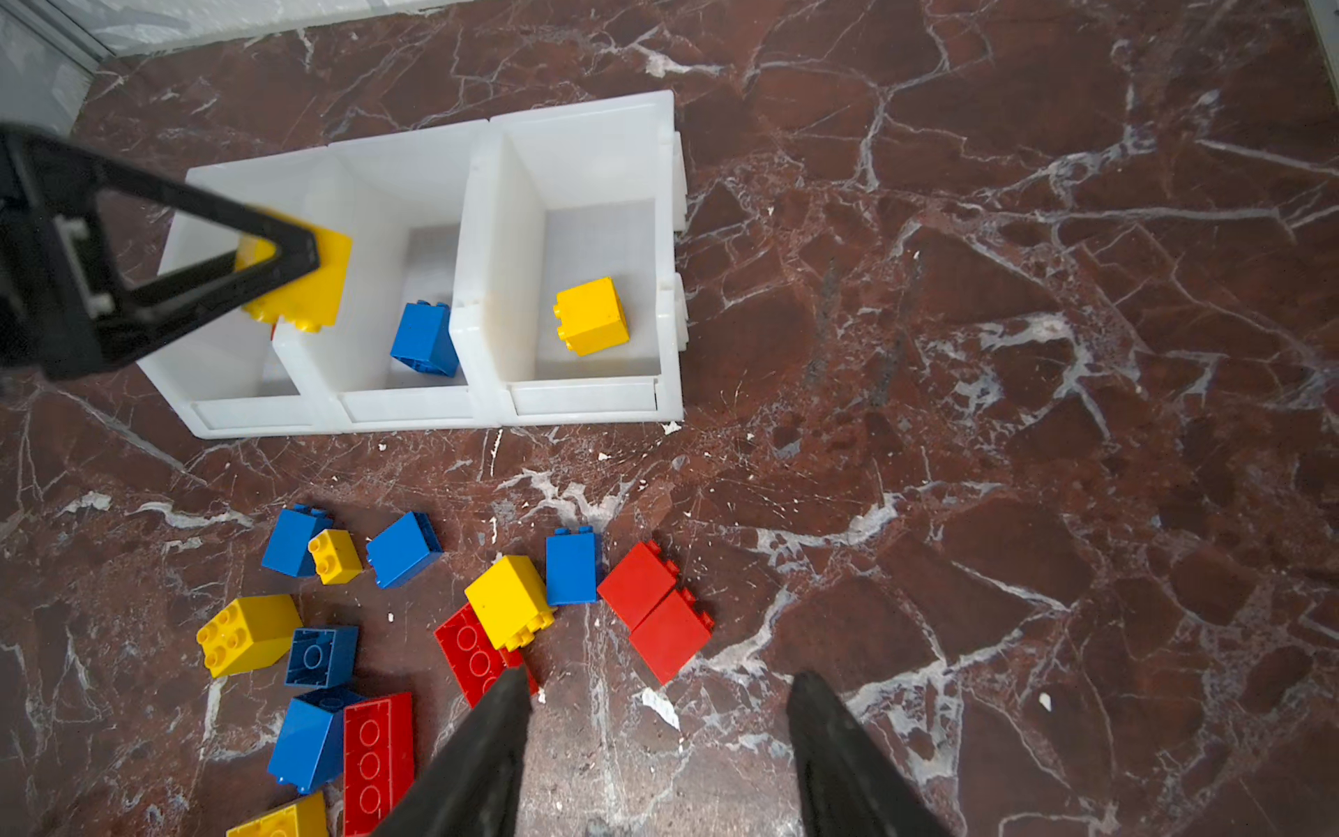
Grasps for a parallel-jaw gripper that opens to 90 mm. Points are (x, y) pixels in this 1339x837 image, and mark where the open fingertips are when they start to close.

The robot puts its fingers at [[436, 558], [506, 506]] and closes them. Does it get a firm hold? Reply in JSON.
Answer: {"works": false, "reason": "finger_hits_object"}

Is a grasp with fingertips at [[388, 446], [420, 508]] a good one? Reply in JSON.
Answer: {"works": false, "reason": "finger_hits_object"}

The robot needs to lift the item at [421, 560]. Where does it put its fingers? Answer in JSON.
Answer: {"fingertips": [[393, 515], [423, 587]]}

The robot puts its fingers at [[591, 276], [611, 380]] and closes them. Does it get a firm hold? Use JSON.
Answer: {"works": true}

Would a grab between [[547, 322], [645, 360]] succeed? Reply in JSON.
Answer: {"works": false, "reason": "blocked"}

